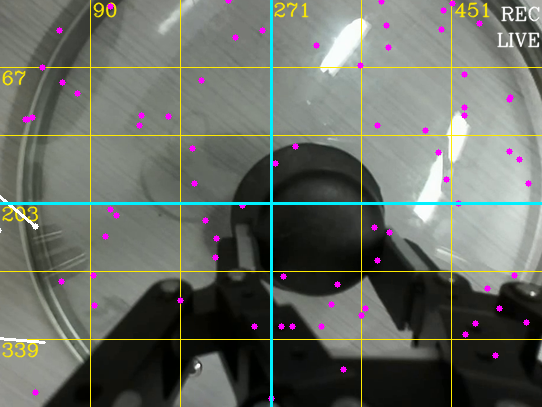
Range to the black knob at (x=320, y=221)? 15.1 cm
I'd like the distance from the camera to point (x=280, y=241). 15.2 cm
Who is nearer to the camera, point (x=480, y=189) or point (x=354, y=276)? Point (x=354, y=276)
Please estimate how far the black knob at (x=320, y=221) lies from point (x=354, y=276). 2.4 cm
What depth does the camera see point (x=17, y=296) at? 20.7 cm
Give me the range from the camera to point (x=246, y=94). 19.9 cm
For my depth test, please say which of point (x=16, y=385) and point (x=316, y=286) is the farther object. Point (x=16, y=385)
